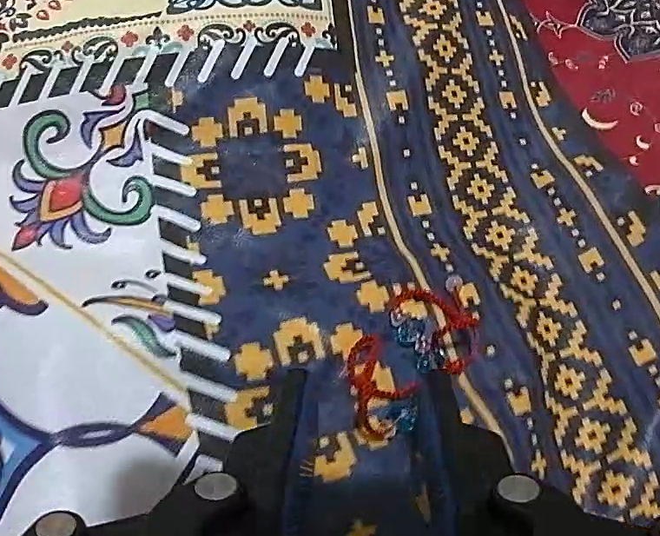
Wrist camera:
Looking from the camera, how much further away is point (379,36) than point (152,25) in cm? No need to be exact. Number only.

3

Which would the camera see as farther away: point (610,29) or point (17,413)?

point (610,29)

Quick one: depth of point (438,426) in cm? No need to be exact. Number only.

10

How far is point (31,481) from where the picture was taken in cm? No need to be exact. Number only.

10

